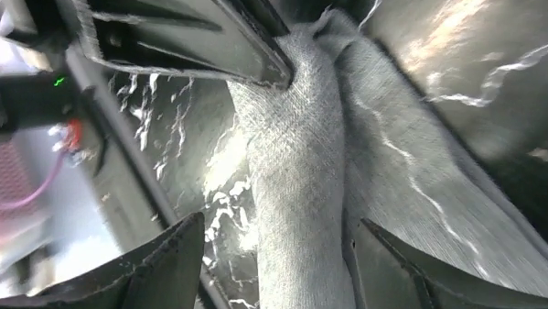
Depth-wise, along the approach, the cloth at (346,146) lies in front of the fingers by 4.4 cm.
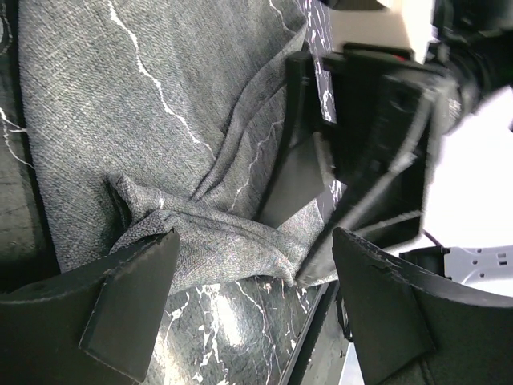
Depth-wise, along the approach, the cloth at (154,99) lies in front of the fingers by 5.2 cm.
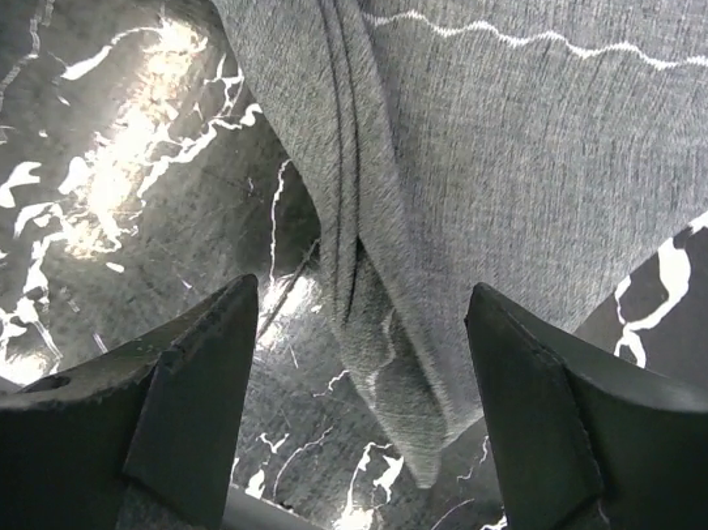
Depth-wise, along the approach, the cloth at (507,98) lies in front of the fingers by 5.7 cm.
